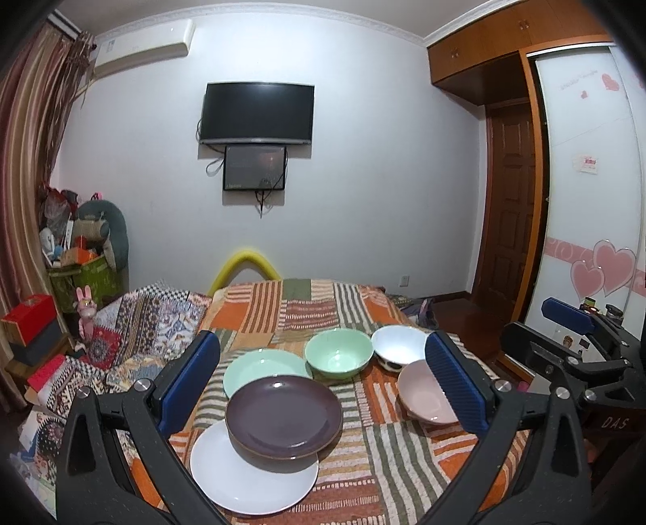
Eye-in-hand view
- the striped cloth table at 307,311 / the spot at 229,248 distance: 97cm
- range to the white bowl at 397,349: 55cm
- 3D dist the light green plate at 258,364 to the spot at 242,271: 121cm
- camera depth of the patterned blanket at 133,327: 73cm
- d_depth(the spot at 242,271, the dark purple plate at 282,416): 128cm
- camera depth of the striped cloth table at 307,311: 86cm
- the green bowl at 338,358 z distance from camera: 53cm
